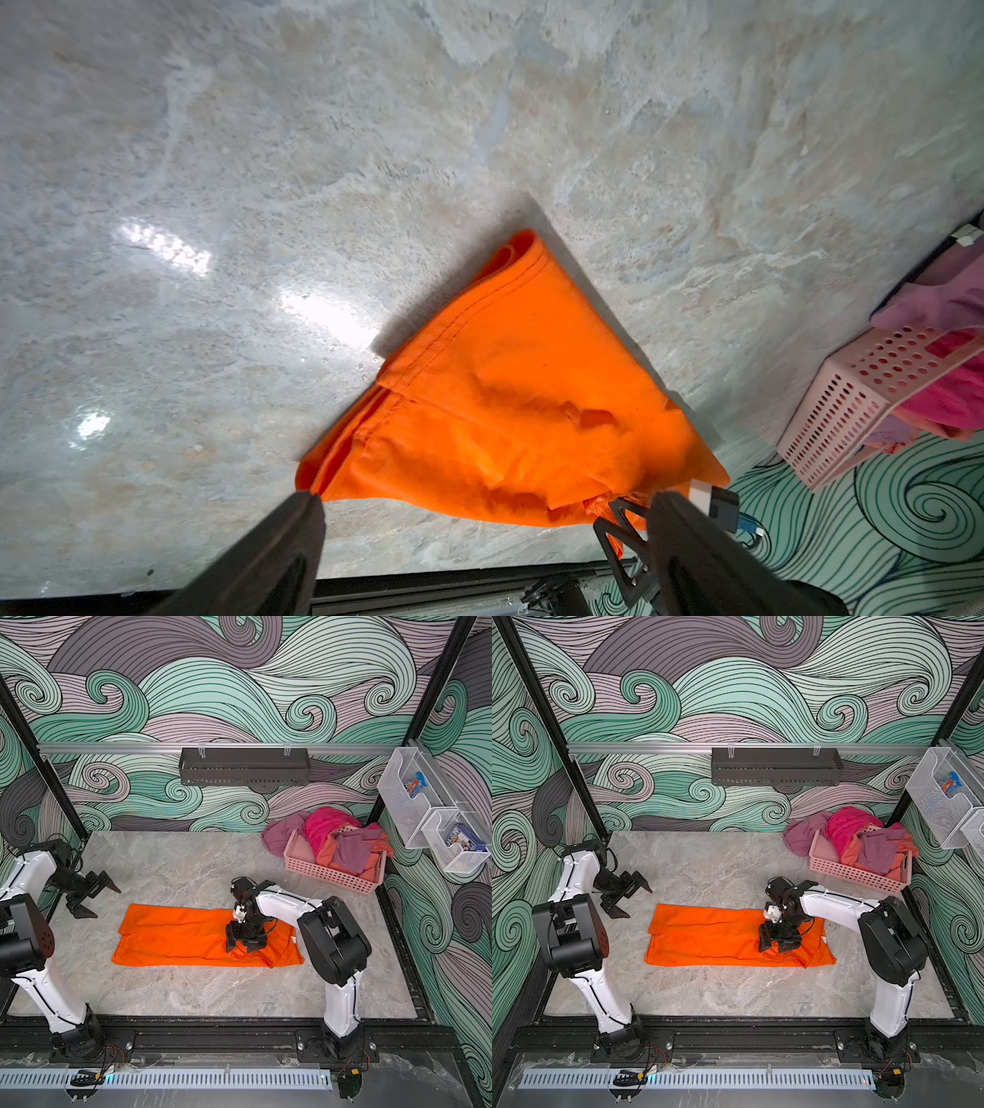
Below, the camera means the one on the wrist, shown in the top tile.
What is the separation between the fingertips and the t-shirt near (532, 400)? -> It measures 162 mm.
